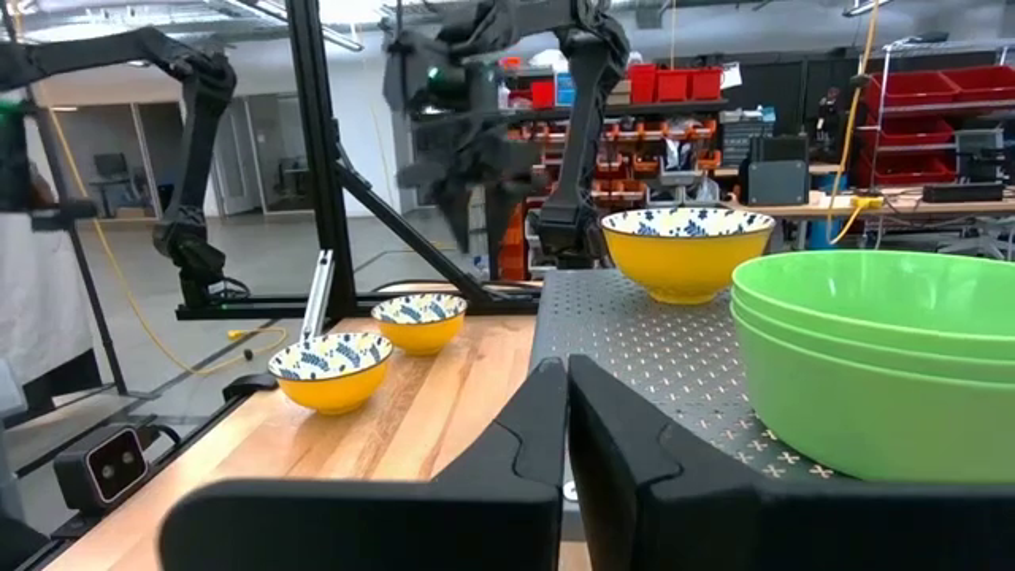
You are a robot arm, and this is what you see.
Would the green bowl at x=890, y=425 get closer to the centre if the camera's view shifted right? yes
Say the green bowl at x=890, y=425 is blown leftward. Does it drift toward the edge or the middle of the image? the middle
